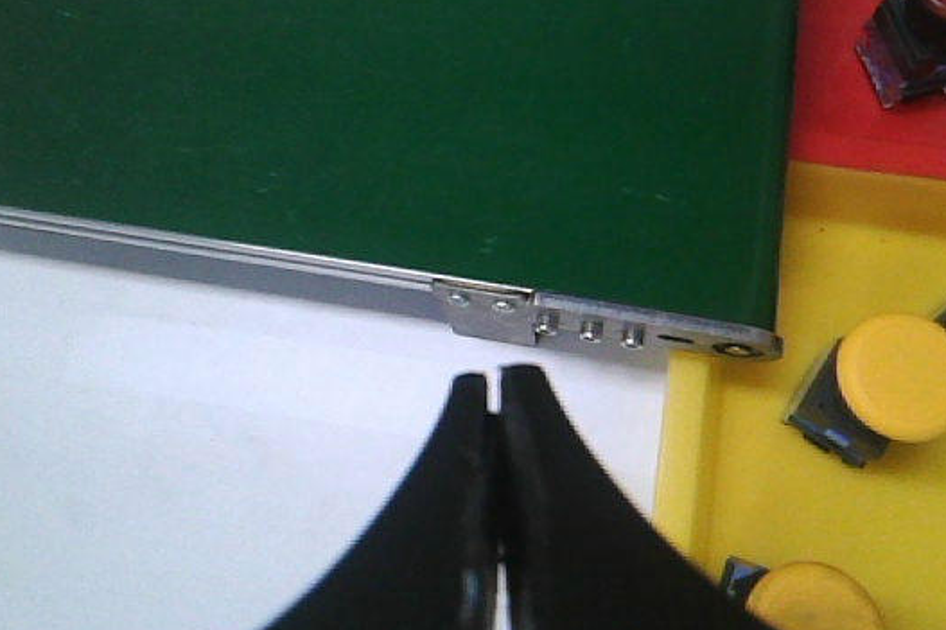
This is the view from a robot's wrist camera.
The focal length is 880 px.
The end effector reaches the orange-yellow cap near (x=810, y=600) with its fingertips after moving 8.3 centimetres right, 11.6 centimetres down and 9.1 centimetres forward.
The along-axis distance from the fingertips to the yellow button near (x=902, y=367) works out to 13.2 centimetres.
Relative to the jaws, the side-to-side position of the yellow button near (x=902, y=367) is 11.7 centimetres right.
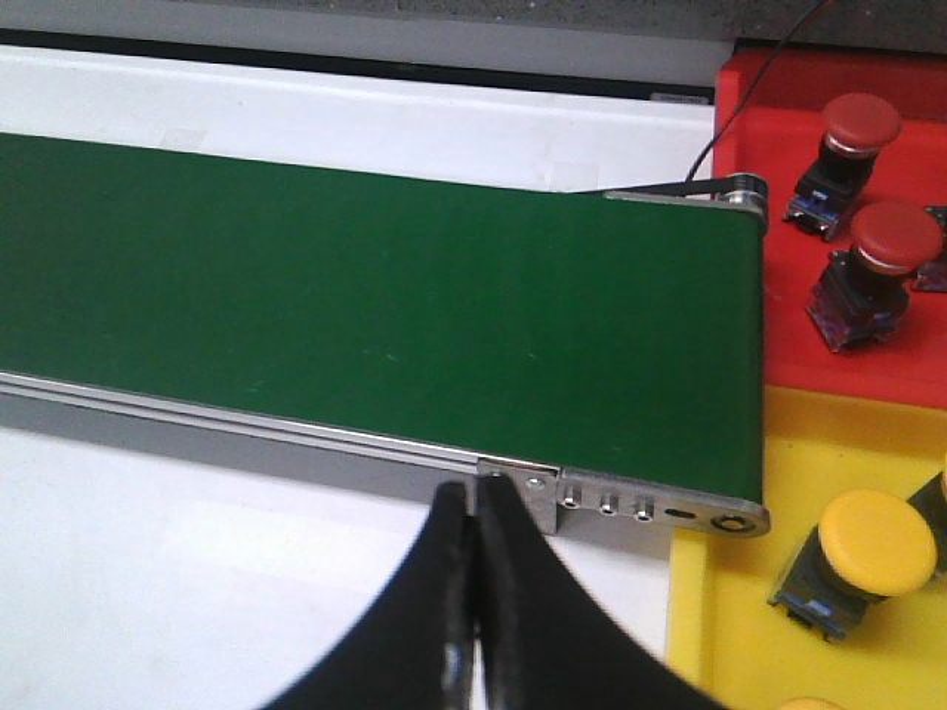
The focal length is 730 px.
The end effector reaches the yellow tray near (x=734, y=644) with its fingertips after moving 10.8 centimetres right, 16.0 centimetres down and 14.9 centimetres forward.
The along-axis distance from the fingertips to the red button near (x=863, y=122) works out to 29.0 centimetres.
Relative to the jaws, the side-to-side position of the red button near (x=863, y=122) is 19.4 centimetres right.
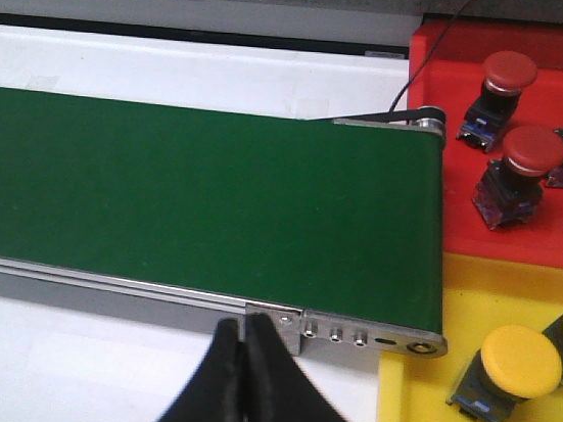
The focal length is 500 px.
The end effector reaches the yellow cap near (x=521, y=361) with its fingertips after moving 13.8 centimetres right, 8.6 centimetres down and 11.8 centimetres forward.
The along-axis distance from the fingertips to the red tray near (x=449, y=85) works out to 39.5 centimetres.
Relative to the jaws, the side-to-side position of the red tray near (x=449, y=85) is 19.1 centimetres right.
